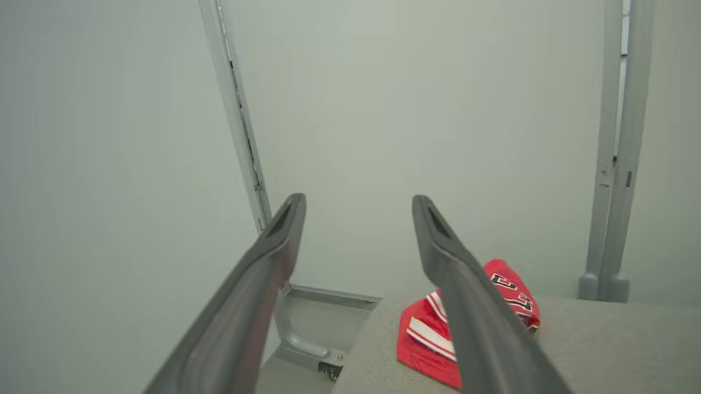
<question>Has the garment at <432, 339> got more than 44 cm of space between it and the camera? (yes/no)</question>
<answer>No</answer>
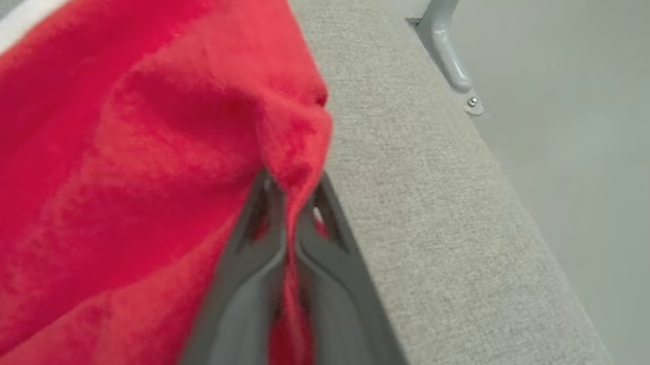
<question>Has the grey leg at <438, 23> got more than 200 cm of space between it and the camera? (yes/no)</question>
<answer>No</answer>
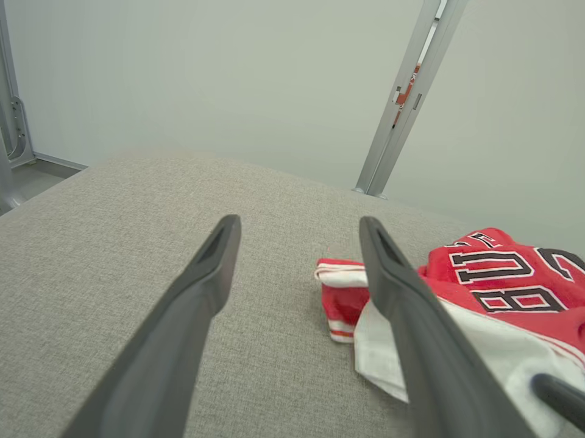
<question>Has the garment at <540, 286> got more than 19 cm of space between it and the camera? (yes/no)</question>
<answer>Yes</answer>
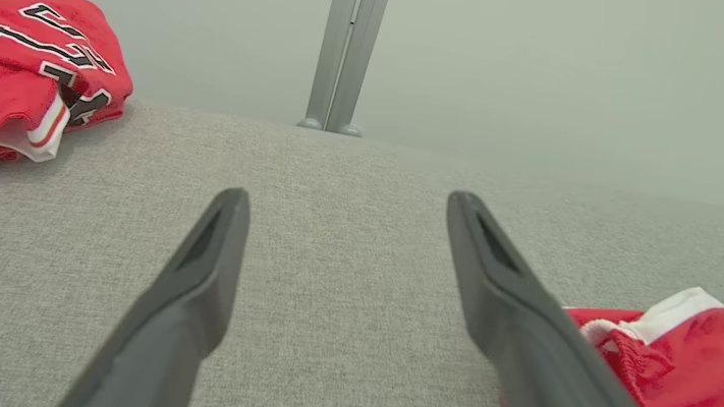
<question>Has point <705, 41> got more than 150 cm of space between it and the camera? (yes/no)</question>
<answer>No</answer>
